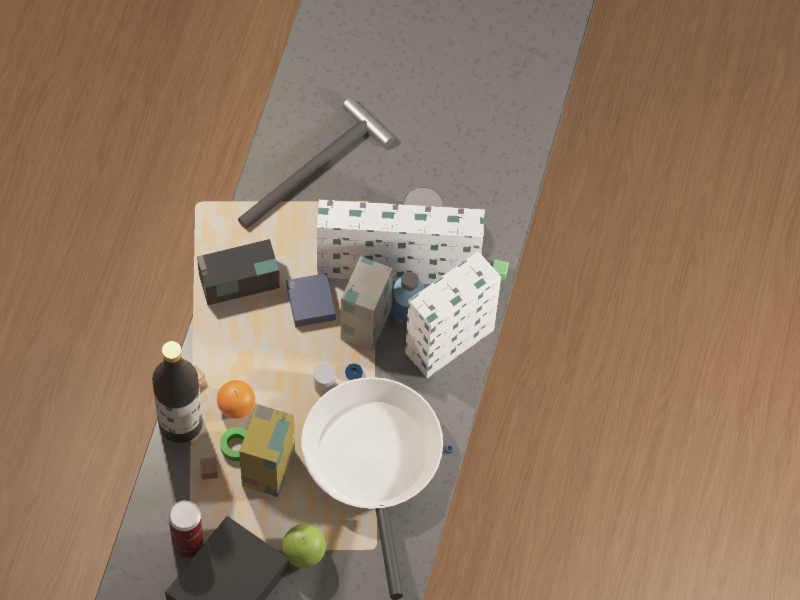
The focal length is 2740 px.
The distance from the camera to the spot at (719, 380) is 5.44m.
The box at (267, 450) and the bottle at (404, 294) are 0.39m apart.
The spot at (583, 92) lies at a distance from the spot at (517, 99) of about 0.75m.
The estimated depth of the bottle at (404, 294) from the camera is 4.70m.
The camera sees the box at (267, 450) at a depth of 4.51m.
